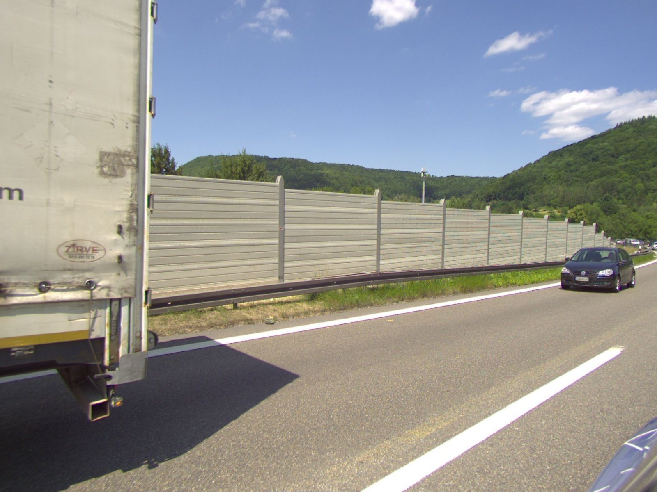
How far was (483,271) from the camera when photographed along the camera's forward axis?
570 inches

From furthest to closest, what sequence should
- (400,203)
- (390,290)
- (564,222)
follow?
(564,222) → (400,203) → (390,290)

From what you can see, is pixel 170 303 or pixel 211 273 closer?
pixel 170 303

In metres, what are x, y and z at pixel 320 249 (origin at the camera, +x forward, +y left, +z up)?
(12.01, 0.24, -0.08)

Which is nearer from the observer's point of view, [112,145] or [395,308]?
[112,145]

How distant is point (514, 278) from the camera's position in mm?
15483

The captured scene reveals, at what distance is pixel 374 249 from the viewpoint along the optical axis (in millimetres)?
13626

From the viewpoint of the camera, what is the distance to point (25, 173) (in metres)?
2.13

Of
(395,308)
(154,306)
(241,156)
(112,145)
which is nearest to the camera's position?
(112,145)

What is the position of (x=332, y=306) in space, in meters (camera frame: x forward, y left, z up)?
(8.97, -0.09, -1.28)

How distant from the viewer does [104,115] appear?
2.39 meters

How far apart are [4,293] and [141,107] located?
1.29m

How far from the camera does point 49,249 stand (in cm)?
220

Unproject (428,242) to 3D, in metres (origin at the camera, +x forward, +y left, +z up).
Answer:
(15.73, -3.81, 0.11)

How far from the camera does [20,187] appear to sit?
2.12m

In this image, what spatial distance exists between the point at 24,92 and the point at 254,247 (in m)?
8.42

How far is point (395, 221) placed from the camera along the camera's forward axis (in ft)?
46.9

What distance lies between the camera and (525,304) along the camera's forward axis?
10.2 meters

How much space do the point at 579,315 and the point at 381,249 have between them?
245 inches

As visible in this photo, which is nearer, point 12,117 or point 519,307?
point 12,117

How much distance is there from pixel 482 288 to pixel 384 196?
4.27 metres

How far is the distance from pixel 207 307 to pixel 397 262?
8.27 metres

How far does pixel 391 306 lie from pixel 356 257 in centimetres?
355
